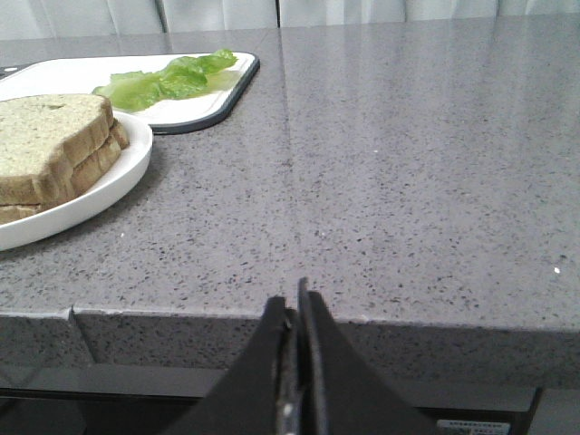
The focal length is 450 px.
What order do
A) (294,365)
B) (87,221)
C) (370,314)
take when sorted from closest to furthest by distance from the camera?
(294,365) < (370,314) < (87,221)

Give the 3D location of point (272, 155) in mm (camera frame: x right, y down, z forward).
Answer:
(-11, -39, 333)

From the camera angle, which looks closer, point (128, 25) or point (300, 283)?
point (300, 283)

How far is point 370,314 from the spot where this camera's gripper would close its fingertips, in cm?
8.4

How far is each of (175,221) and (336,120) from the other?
0.179m

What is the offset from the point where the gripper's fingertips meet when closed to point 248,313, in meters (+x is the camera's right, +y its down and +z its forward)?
(-0.020, 0.015, 0.082)

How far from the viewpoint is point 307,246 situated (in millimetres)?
236

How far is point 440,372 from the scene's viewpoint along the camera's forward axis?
0.198 m

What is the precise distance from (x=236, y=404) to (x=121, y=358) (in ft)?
0.557

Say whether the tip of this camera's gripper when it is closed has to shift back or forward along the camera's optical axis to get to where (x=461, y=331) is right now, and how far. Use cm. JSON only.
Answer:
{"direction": "forward", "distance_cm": 6.9}

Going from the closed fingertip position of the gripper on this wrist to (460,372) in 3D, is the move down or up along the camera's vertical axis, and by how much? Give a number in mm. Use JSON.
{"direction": "down", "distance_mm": 40}

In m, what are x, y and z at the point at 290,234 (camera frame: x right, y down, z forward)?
(0.002, 0.015, 0.246)

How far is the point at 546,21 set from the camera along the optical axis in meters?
0.644

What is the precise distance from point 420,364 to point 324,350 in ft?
0.428

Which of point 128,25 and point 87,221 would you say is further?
point 128,25

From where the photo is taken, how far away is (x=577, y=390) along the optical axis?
0.637 feet

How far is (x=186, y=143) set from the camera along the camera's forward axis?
0.363 metres

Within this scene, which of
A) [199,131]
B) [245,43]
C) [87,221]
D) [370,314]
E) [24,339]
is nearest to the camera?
[370,314]

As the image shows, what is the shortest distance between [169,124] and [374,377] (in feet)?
1.109

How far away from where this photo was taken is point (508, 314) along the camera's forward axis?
0.617 ft

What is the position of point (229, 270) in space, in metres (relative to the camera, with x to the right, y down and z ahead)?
(-0.029, 0.032, 0.224)

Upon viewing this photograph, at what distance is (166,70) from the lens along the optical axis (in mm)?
451

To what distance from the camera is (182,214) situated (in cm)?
27.2

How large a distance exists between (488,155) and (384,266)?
143 millimetres

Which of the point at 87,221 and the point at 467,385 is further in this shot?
the point at 87,221

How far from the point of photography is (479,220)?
0.246 m

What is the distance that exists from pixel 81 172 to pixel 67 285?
9.3 cm
